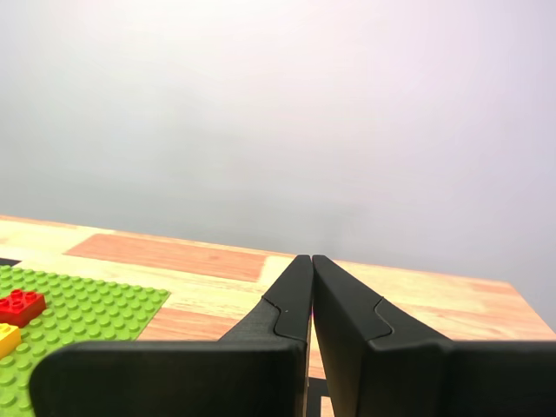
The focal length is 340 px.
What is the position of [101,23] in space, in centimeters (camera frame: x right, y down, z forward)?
(-50.5, -51.3, 93.8)

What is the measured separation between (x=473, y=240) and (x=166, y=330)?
3.047 feet

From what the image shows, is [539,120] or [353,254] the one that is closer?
[539,120]

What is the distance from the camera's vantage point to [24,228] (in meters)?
0.546

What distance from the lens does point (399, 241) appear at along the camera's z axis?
1.035 meters

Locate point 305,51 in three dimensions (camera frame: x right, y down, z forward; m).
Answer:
(0.056, -0.409, 0.891)

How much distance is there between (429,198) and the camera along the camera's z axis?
0.975 metres

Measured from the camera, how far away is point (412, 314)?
414 millimetres

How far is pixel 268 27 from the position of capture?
884 millimetres

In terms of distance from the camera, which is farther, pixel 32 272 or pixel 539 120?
pixel 539 120

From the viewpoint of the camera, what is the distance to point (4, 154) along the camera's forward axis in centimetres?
111.2

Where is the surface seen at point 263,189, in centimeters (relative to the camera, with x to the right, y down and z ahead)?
(-6.1, -5.6, 104.1)

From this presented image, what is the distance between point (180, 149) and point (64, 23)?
0.464 meters

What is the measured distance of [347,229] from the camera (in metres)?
1.047

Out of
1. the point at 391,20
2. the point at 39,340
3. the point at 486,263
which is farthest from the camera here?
the point at 486,263

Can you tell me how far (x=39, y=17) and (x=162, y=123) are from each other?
0.436m

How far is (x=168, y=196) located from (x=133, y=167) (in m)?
0.142

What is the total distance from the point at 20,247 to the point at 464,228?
3.379 ft

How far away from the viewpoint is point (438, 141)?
91.7 cm

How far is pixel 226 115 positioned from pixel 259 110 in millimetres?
98

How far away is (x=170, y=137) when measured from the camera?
1.023m

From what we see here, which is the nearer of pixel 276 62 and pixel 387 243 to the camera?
pixel 276 62

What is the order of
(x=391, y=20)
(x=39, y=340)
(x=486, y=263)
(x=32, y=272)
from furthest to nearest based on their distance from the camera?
(x=486, y=263) → (x=391, y=20) → (x=32, y=272) → (x=39, y=340)
